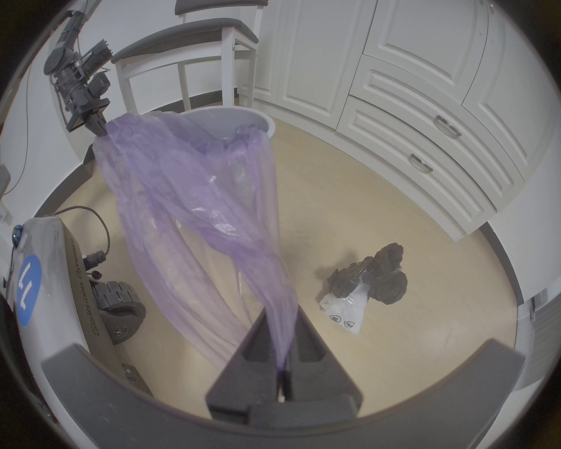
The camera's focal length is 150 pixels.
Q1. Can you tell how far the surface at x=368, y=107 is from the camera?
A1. Its depth is about 454 mm.

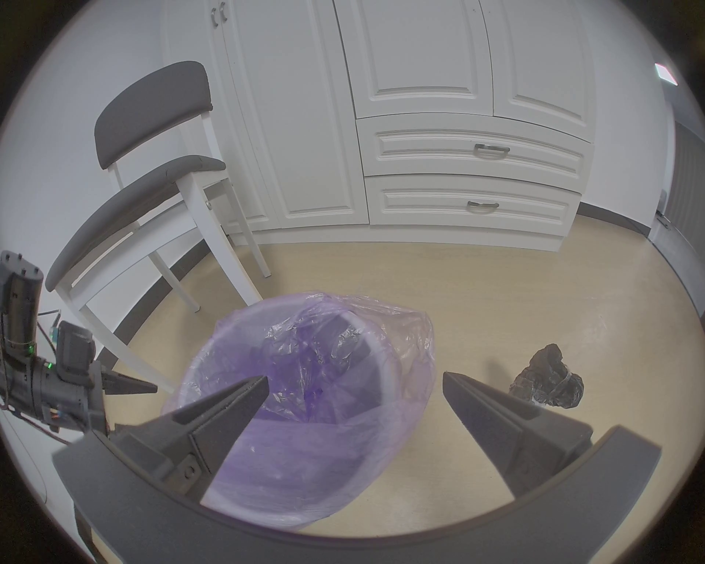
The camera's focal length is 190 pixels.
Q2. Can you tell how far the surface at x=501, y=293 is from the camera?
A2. Its depth is about 462 mm.

